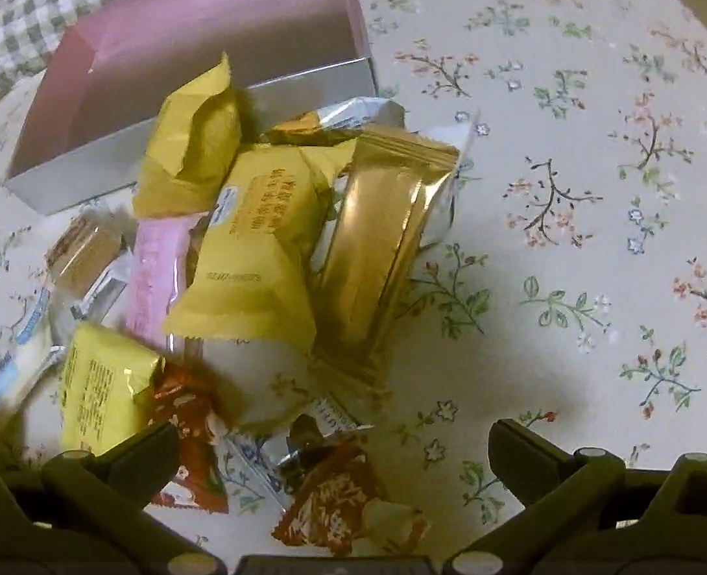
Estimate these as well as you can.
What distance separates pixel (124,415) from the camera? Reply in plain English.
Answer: Pixel (124,415) sits about 18.8 centimeters away.
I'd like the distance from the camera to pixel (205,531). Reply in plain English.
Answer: About 19.1 centimeters from the camera.
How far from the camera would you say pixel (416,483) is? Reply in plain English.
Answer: Around 18.7 centimeters.
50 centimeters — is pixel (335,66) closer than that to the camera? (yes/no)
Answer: yes
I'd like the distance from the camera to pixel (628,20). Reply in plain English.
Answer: Maybe 28.5 centimeters.
